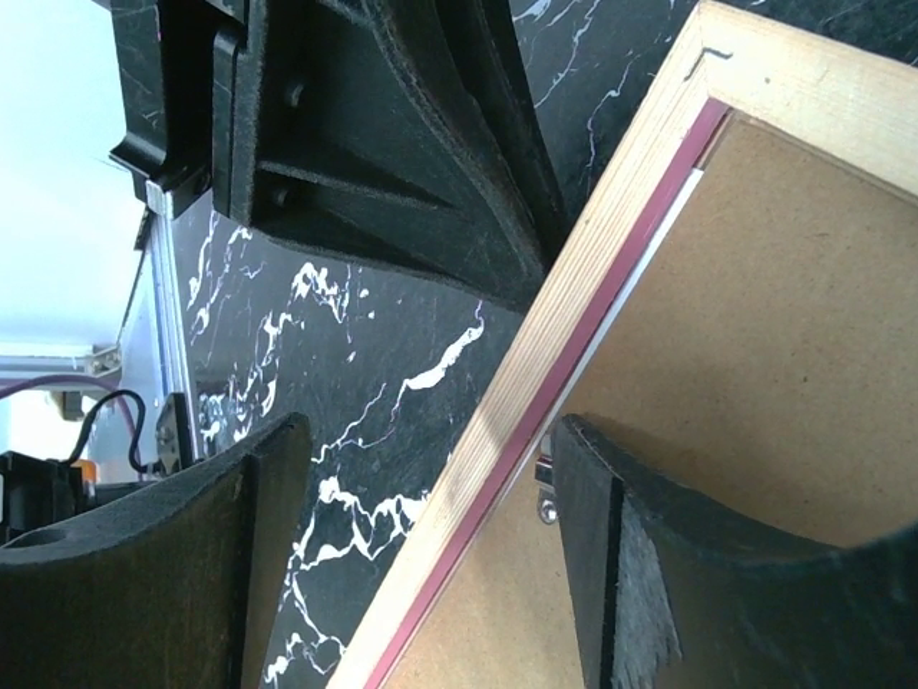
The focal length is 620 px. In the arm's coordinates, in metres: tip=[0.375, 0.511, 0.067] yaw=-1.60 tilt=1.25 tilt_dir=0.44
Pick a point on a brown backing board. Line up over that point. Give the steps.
Brown backing board: at (828, 372)
Spot straight below the gripper: (493, 425)
Error right in the image ≈ 0.078 m
Error up in the image ≈ 0.008 m
Image right, in the arm's axes = (cos(yaw), sin(yaw)) = (cos(-1.60), sin(-1.60)) = (-0.029, -1.000)
Image up, in the arm's axes = (-sin(yaw), cos(yaw)) = (1.000, -0.029)
Move = error right * image right + error up * image up = 0.078 * (-0.029, -1.000) + 0.008 * (1.000, -0.029) = (0.006, -0.078) m
Target = tip + move = (0.375, 0.511) + (0.006, -0.078) = (0.381, 0.433) m
Distance to move = sqrt(0.006^2 + (-0.078)^2) = 0.078 m
Lined up already (within 0.02 m)? 0.078 >= 0.02, so no
